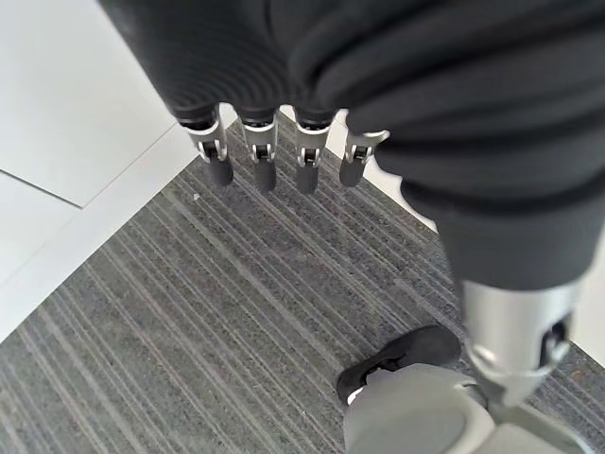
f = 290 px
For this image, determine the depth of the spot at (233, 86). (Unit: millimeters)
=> Approximately 77 mm.
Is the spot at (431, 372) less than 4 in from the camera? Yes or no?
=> no
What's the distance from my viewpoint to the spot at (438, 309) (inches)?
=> The depth is 18.6 in.
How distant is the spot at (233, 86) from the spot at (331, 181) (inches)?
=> My estimate is 18.7 in.
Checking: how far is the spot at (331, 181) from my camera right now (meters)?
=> About 0.543 m.
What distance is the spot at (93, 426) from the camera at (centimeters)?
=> That's 47.5 cm.
